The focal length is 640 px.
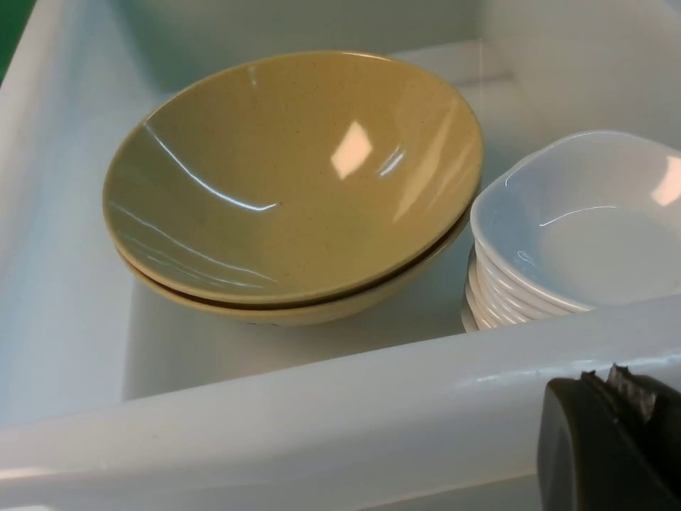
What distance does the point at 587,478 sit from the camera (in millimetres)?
85

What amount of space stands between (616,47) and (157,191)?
1.018ft

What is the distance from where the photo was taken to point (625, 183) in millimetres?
340

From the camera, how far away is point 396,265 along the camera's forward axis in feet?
1.00

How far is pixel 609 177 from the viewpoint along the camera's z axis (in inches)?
13.51

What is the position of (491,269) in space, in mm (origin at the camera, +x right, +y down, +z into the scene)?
(70, 6, 294)

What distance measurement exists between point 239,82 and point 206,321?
16.5cm

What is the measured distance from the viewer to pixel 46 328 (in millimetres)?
316

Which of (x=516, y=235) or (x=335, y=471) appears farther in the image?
(x=516, y=235)

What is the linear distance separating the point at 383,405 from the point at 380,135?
270 millimetres

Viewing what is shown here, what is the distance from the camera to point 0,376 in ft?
0.88

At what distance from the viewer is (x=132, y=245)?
0.34m

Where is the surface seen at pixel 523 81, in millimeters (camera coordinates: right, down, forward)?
(163, -155, 572)

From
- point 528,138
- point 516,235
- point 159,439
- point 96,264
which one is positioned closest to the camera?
point 159,439

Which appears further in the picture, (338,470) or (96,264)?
(96,264)

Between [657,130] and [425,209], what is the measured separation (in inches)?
5.88

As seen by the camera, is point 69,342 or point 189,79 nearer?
point 69,342

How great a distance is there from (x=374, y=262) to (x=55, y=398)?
185mm

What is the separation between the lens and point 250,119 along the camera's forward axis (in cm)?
44.9

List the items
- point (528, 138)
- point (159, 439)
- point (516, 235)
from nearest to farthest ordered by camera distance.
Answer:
point (159, 439)
point (516, 235)
point (528, 138)

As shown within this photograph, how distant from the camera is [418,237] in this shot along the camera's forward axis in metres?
0.35

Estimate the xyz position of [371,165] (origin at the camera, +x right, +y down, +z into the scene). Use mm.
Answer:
(21, -62, 437)

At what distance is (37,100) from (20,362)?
0.17m
